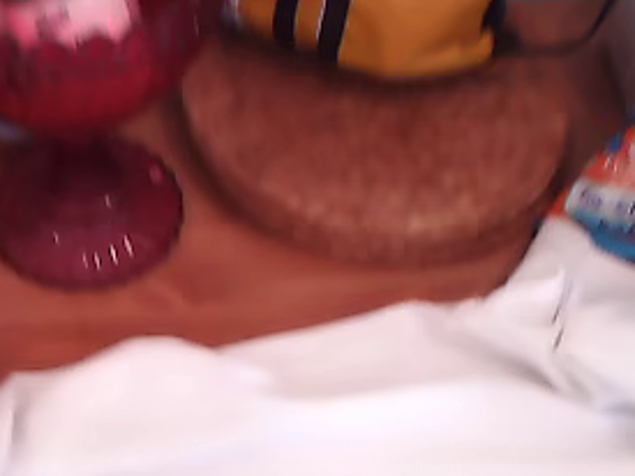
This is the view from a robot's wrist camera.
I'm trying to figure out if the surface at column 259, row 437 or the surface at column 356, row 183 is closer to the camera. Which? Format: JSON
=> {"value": "surface at column 259, row 437"}
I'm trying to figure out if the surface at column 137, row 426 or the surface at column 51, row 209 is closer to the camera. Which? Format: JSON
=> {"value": "surface at column 137, row 426"}
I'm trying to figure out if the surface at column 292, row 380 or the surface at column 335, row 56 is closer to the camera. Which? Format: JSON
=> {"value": "surface at column 292, row 380"}
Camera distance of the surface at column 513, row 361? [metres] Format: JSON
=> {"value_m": 0.561}
